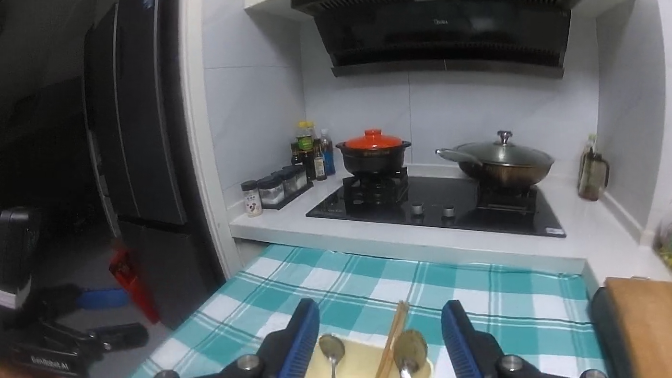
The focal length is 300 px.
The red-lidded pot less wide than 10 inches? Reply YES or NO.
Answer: YES.
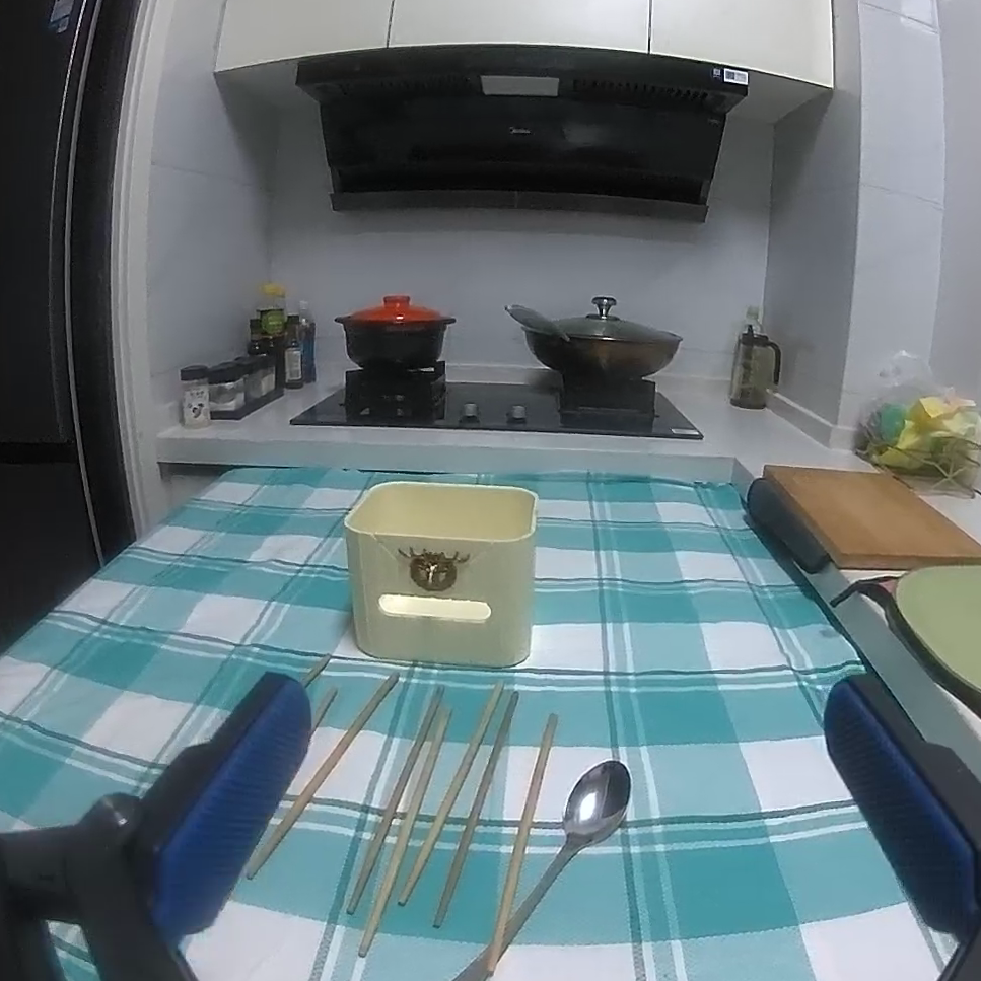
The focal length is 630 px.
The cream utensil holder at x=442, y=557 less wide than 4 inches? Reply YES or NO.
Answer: NO.
